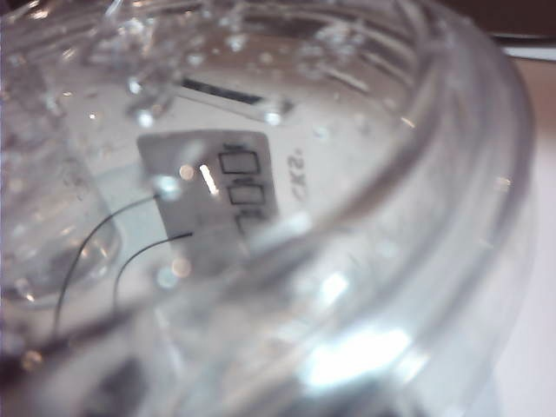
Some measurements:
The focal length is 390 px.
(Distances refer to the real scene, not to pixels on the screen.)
Between the spot at (511, 176) and the spot at (538, 133), the distance is 0.029 meters.
Of the spot at (423, 281) and the spot at (511, 176), the one farther from the camera is the spot at (511, 176).
Between the spot at (382, 228) and the spot at (488, 58), the one closer to the camera is the spot at (382, 228).
Looking at the spot at (538, 133) and the spot at (87, 95), the camera sits closer to the spot at (538, 133).
As far as I can tell, the spot at (101, 65) is 0.377 meters from the camera.
